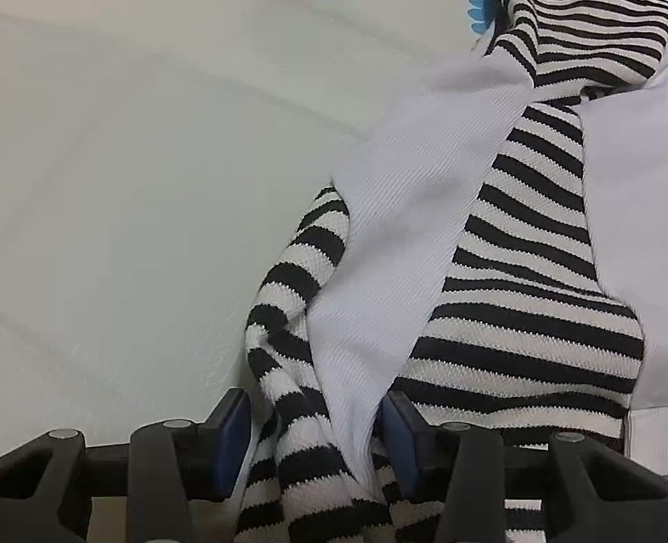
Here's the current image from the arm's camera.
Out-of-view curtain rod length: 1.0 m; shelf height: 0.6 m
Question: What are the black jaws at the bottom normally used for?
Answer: Gripping and holding things

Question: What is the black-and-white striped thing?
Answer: Knitted fabric, possibly a garment

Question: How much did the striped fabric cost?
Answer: Can't tell from the photo

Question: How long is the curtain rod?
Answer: The curtain rod is 1.0 m long.

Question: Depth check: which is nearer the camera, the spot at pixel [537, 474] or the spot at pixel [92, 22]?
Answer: That's the spot at pixel [537, 474].

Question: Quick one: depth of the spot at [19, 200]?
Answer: Maybe 17.6 centimeters.

